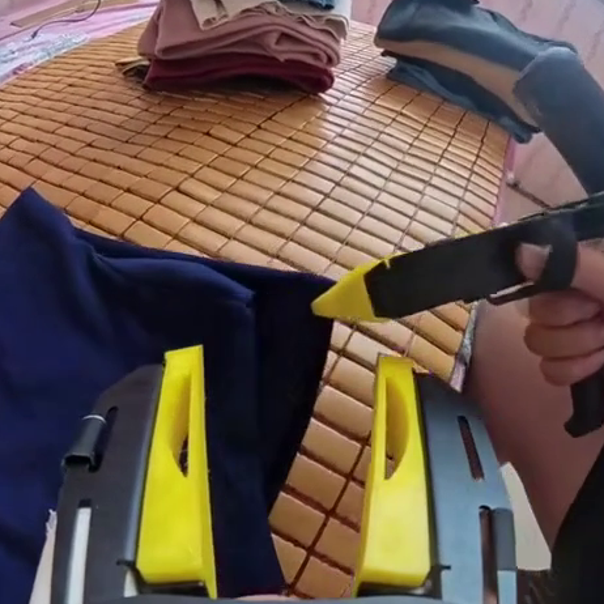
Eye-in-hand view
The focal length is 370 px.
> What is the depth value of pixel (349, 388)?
21.5 cm
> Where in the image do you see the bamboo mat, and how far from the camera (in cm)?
(211, 153), 34.0 cm
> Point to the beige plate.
I can't answer that: there isn't a beige plate in the photo.
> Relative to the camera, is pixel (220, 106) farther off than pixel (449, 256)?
Yep
